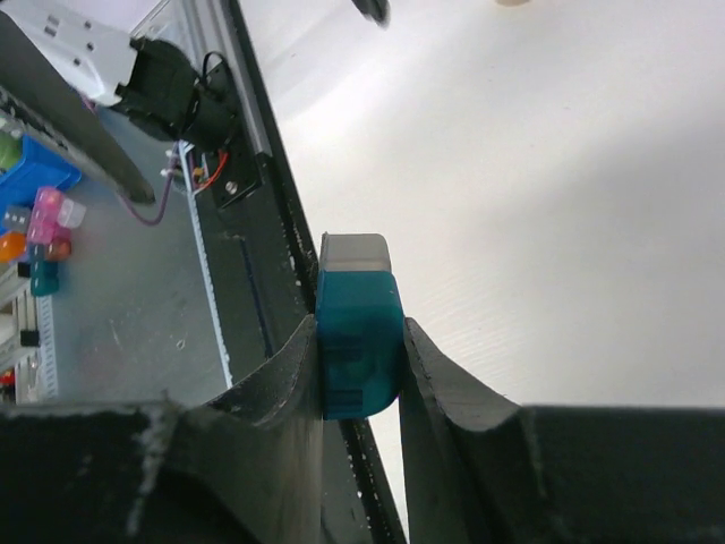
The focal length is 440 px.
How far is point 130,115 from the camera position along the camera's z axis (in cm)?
44.3

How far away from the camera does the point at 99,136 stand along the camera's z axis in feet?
0.406

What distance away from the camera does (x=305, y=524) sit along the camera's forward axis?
0.277 feet

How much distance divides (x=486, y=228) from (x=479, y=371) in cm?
12.1

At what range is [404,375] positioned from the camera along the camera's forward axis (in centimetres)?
11.2

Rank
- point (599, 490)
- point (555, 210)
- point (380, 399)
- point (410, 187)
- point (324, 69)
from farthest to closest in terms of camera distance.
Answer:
point (324, 69) > point (410, 187) > point (555, 210) > point (380, 399) > point (599, 490)

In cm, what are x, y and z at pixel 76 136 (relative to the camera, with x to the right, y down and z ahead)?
(-7.9, -3.8, 11.9)

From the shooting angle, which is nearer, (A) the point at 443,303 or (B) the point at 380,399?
(B) the point at 380,399

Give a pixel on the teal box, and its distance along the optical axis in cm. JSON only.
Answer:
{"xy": [357, 317], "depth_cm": 11.8}

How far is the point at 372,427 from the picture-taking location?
1.323 ft

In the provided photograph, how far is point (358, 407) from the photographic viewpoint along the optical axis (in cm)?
12.9

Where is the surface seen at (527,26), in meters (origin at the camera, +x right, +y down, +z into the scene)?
(0.143, -0.222, 0.392)

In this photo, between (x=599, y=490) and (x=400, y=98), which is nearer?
(x=599, y=490)

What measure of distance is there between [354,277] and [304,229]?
1.178ft

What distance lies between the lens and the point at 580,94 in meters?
0.360

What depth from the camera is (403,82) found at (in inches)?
17.61

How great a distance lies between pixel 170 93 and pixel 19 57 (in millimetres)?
377

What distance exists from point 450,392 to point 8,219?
0.898 meters
